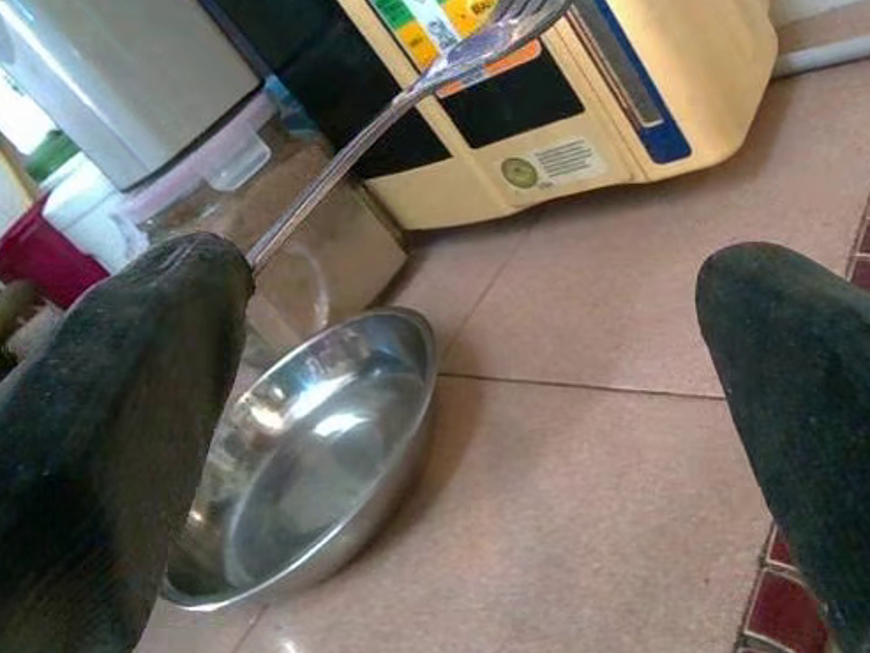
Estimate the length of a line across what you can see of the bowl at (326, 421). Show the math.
Physical size ≈ 14.2 cm
Edges: (260, 598), (368, 312)
Apparent size = √((368 − 260)² + (598 − 312)²) = 306 px
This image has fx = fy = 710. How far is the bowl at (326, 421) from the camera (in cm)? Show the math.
Distance from the camera = focal length × physical size ÷ apparent size = 710 × 14.2 ÷ 306 = 32.9 cm
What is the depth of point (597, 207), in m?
0.37
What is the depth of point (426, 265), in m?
0.45
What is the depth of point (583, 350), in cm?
29.3
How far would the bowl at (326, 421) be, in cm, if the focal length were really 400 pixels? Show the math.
Distance from the camera = focal length × physical size ÷ apparent size = 400 × 14.2 ÷ 306 = 18.6 cm
